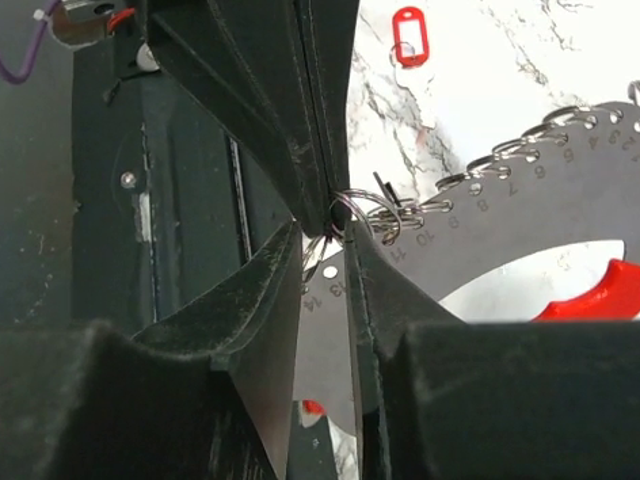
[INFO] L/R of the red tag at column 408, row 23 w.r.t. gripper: Right.
